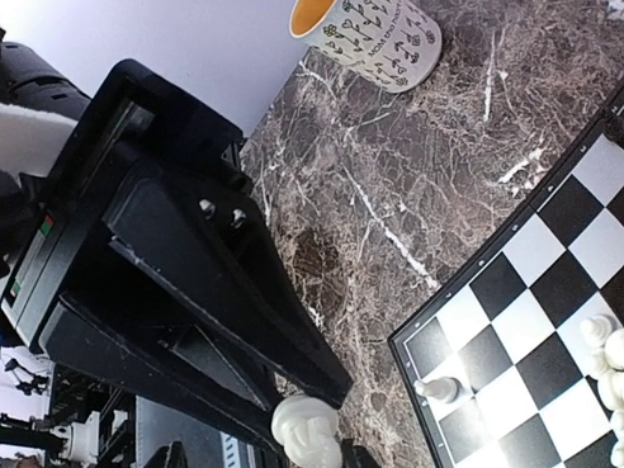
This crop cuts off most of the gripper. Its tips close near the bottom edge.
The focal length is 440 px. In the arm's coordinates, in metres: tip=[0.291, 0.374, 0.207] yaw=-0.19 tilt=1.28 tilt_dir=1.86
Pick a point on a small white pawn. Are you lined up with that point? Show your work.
Small white pawn: pixel (442, 390)
Spot straight below the gripper: (551, 445)
Gap right in the picture ≈ -0.059 m
Gap up in the picture ≈ 0.049 m
Picture right, in the arm's axes = (cos(yaw), sin(yaw)) = (cos(-0.19), sin(-0.19)) = (0.982, -0.189)
Picture up, in the arm's axes = (-sin(yaw), cos(yaw)) = (0.189, 0.982)
Move = gap right × picture right + gap up × picture up = -0.059 × (0.982, -0.189) + 0.049 × (0.189, 0.982) = (-0.049, 0.059) m
Target = tip + move = (0.291, 0.374) + (-0.049, 0.059) = (0.242, 0.433) m
Length of the move = √((-0.049)² + 0.059²) = 0.077 m
Lined up (within 0.02 m)? 0.077 ≥ 0.02, so no
